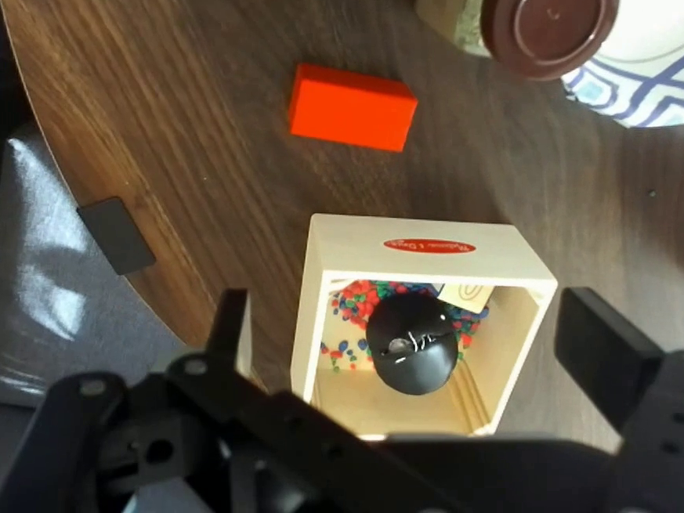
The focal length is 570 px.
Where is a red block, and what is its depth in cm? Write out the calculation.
Pixel: (353, 110)
Edge pixels: (291, 97), (412, 118)
Size in pixels = √((412 - 291)² + (118 - 97)²) = 123 px
True size ≈ 6.2 cm
Depth = focal length × true size / size in pixels = 570 × 6.2 / 123 = 28.7 cm
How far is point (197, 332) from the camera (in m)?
0.392
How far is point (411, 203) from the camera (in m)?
0.351
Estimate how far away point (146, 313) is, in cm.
112.9
